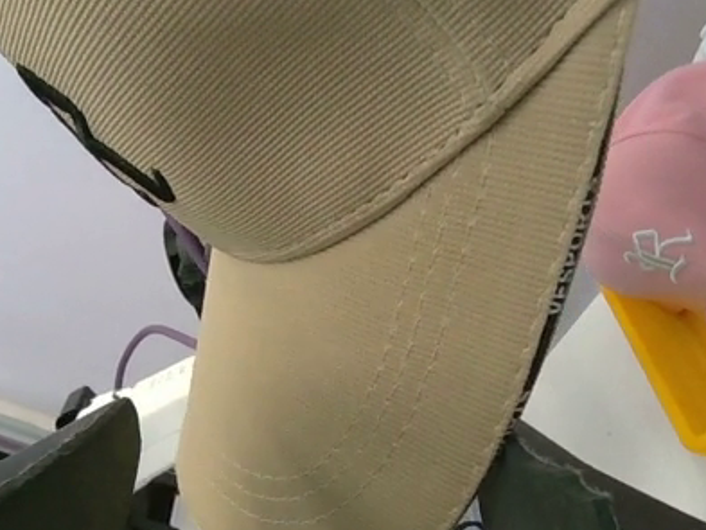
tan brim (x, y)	353,381
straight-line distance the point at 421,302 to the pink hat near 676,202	16.5 in
